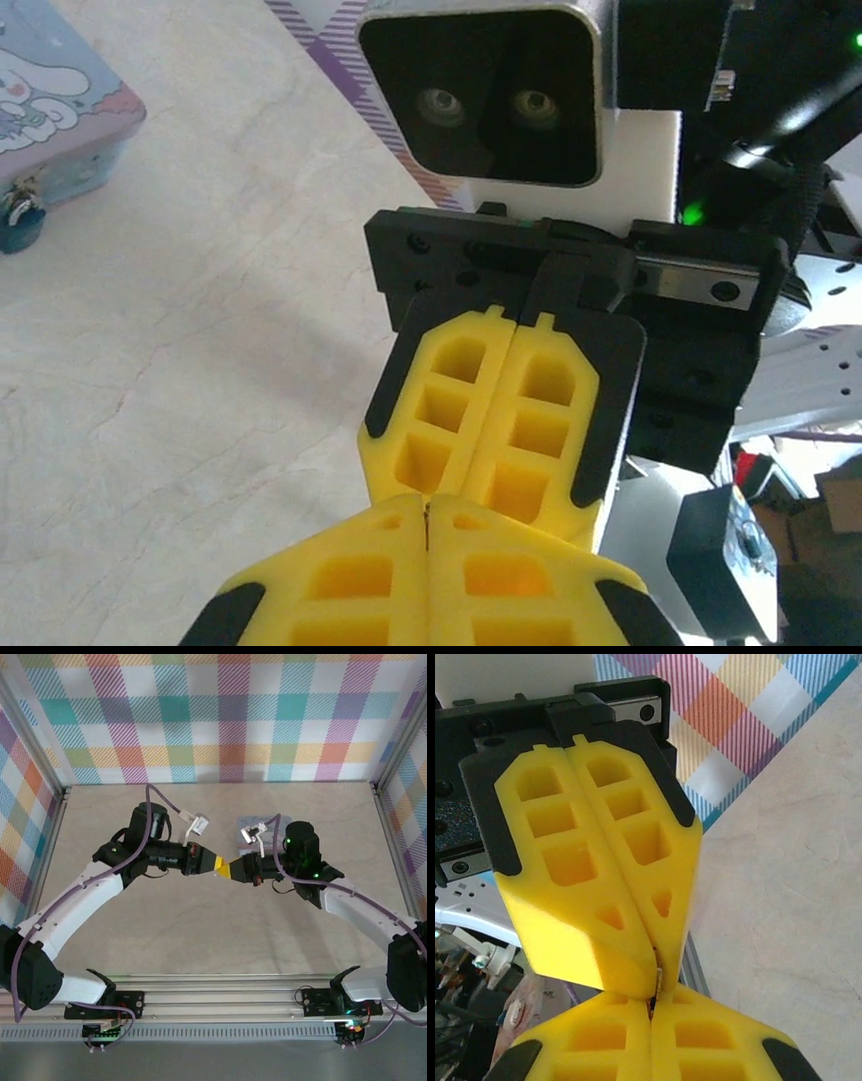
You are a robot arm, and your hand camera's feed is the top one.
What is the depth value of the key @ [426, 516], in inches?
3.2 inches
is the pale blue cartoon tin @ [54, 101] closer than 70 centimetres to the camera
Yes
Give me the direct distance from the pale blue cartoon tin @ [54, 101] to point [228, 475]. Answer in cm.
24.5 centimetres
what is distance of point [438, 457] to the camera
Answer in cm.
10.8 centimetres
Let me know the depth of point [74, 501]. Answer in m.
0.287 metres
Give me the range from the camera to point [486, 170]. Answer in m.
0.112 metres
